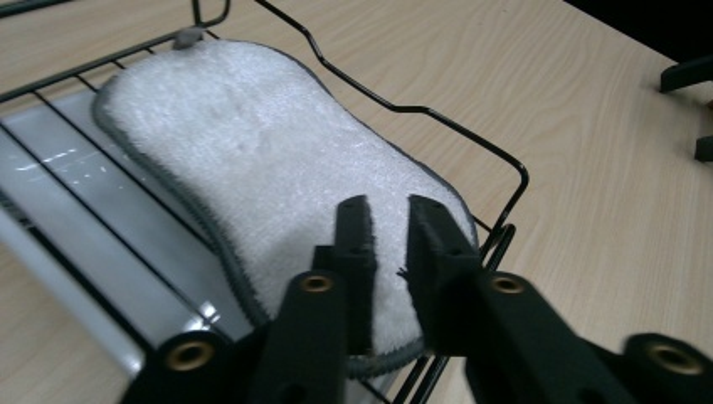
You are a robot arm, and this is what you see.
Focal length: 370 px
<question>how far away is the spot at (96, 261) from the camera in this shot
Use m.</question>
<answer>Roughly 0.148 m from the viewpoint.</answer>
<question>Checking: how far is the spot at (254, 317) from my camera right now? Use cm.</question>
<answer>The spot at (254, 317) sits about 9.6 cm away.</answer>
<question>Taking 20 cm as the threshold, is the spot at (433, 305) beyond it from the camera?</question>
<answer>no</answer>
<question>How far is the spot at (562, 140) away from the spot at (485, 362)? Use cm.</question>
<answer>Straight line: 25.9 cm.</answer>
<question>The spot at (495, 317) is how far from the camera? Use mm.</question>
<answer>Depth: 61 mm.</answer>
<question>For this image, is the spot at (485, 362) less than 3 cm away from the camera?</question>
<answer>no</answer>
